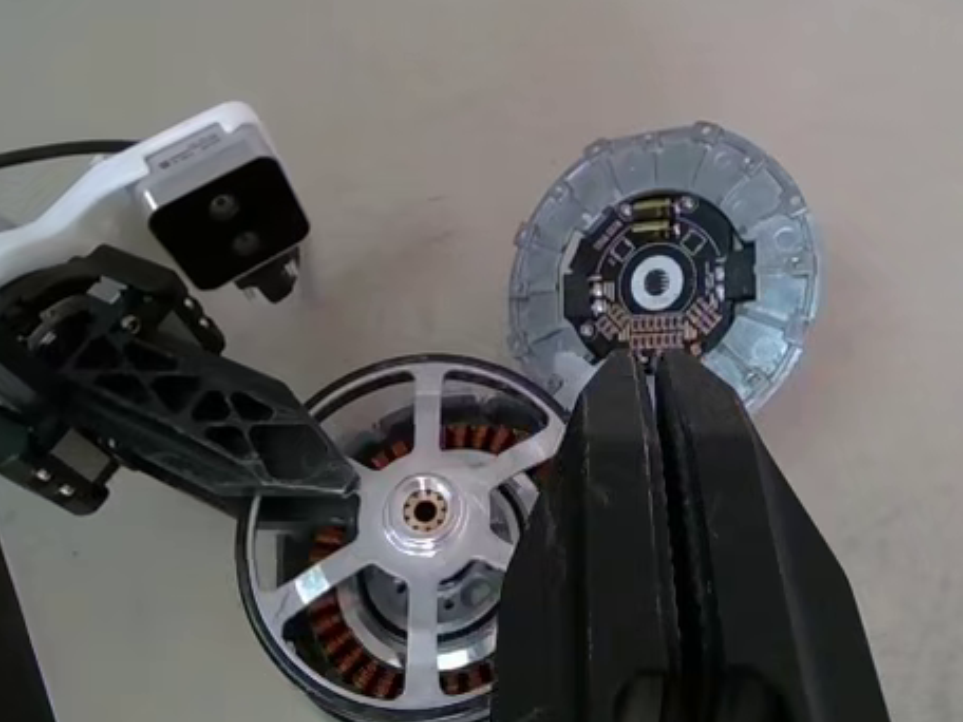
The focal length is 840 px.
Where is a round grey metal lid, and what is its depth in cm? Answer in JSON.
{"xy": [704, 165], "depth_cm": 22.9}
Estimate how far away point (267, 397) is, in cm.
18.4
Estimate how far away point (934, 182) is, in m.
0.29
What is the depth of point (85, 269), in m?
0.21
